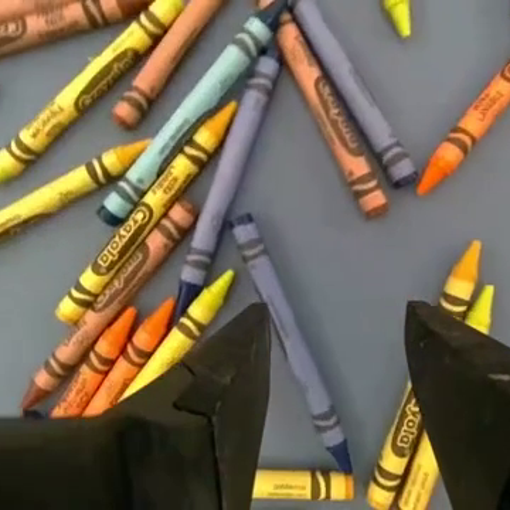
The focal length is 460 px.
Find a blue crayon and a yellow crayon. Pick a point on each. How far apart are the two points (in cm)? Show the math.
Blue crayon: at (245, 233), depth ≈ 15.0 cm
Yellow crayon: at (106, 167), depth ≈ 15.3 cm
Difference across the image ≈ 5.1 cm
Depth difference = 15.3 - 15.0 = 0.3 cm
Distance = sqrt(difference across the image^2 + depth difference^2) = sqrt(5.1^2 + 0.3^2) = 5.1 cm
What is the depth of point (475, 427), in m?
0.074
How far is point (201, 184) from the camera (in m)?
0.155
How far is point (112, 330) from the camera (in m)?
0.153
